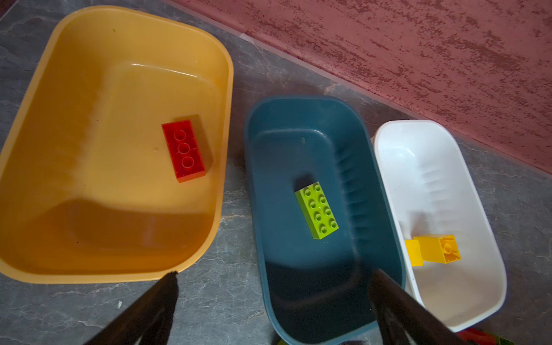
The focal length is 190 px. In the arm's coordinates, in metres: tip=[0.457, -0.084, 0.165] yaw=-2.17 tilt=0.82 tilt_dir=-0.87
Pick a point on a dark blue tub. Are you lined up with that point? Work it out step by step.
Dark blue tub: at (305, 135)
Going straight down, the gripper lands at: (237, 257)
Gap right in the picture ≈ 0.095 m
Gap up in the picture ≈ 0.159 m
Picture right, in the arm's axes = (cos(yaw), sin(yaw)) = (cos(-2.17), sin(-2.17)) = (-0.564, -0.826)
Picture up, in the arm's axes = (-sin(yaw), cos(yaw)) = (0.826, -0.564)
Move = gap right × picture right + gap up × picture up = 0.095 × (-0.564, -0.826) + 0.159 × (0.826, -0.564) = (0.078, -0.168) m
New position = tip + move = (0.457, -0.084) + (0.078, -0.168) = (0.535, -0.252) m
Distance to move = √(0.078² + (-0.168)²) = 0.185 m
Lined up (within 0.02 m)? 0.185 ≥ 0.02, so no
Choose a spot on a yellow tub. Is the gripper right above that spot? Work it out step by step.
Yellow tub: at (102, 219)
Going straight down, the gripper lands at: (237, 257)
Gap right in the picture ≈ -0.143 m
Gap up in the picture ≈ 0.038 m
Picture right, in the arm's axes = (cos(yaw), sin(yaw)) = (cos(-2.17), sin(-2.17)) = (-0.564, -0.826)
Picture up, in the arm's axes = (-sin(yaw), cos(yaw)) = (0.826, -0.564)
Move = gap right × picture right + gap up × picture up = -0.143 × (-0.564, -0.826) + 0.038 × (0.826, -0.564) = (0.112, 0.097) m
New position = tip + move = (0.457, -0.084) + (0.112, 0.097) = (0.569, 0.013) m
Distance to move = √(0.112² + 0.097²) = 0.148 m
Lined up (within 0.02 m)? 0.148 ≥ 0.02, so no
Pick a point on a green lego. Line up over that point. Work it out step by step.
Green lego: at (313, 203)
Going straight down, the gripper lands at: (237, 257)
Gap right in the picture ≈ 0.091 m
Gap up in the picture ≈ 0.060 m
Picture right, in the arm's axes = (cos(yaw), sin(yaw)) = (cos(-2.17), sin(-2.17)) = (-0.564, -0.826)
Picture up, in the arm's axes = (-sin(yaw), cos(yaw)) = (0.826, -0.564)
Move = gap right × picture right + gap up × picture up = 0.091 × (-0.564, -0.826) + 0.060 × (0.826, -0.564) = (-0.002, -0.109) m
New position = tip + move = (0.457, -0.084) + (-0.002, -0.109) = (0.455, -0.193) m
Distance to move = √((-0.002)² + (-0.109)²) = 0.109 m
Already lined up (within 0.02 m)? 0.109 ≥ 0.02, so no
